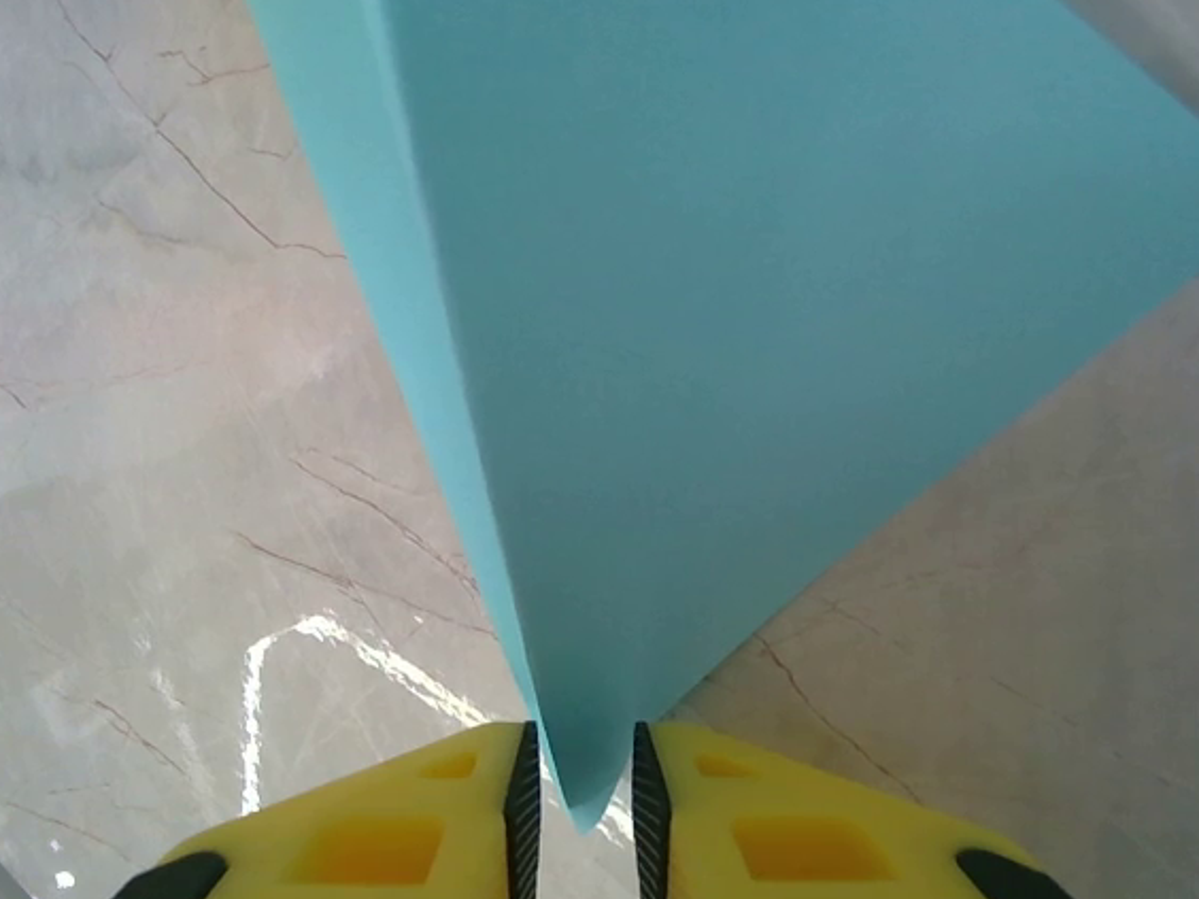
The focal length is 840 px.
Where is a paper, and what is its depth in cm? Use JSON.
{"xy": [725, 228], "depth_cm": 7.5}
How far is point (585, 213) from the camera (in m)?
0.081
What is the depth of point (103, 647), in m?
0.175
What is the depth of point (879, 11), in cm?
6.6
